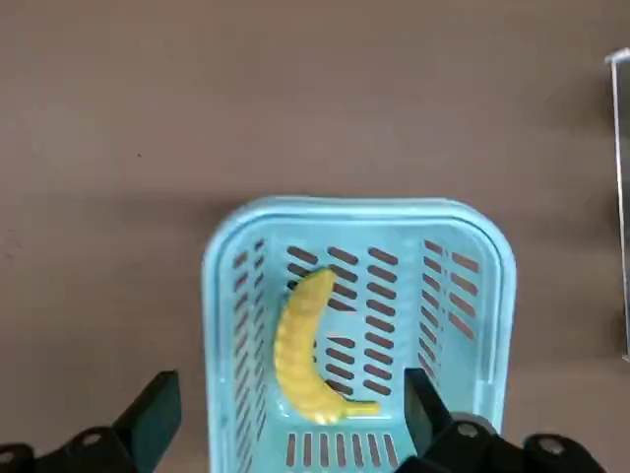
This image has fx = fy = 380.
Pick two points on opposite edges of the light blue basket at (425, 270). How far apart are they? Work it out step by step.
Actual size ≈ 19.7 cm
Opposite edges: (205, 335), (509, 335)
Size in the image = 509 - 205 = 304 px
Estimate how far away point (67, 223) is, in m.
0.386
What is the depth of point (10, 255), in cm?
39.0
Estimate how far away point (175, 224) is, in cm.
38.7
